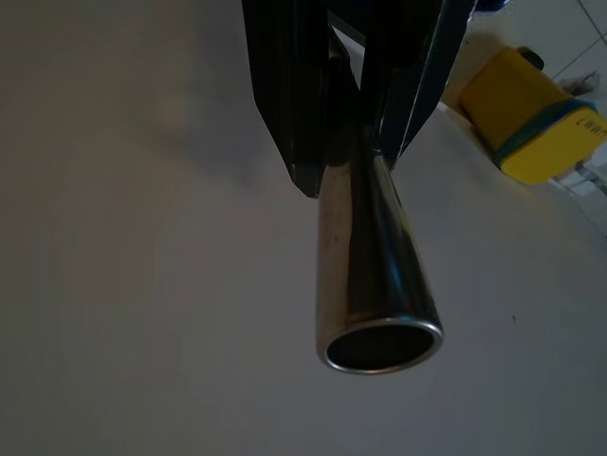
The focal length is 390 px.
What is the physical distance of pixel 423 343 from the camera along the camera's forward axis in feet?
0.223
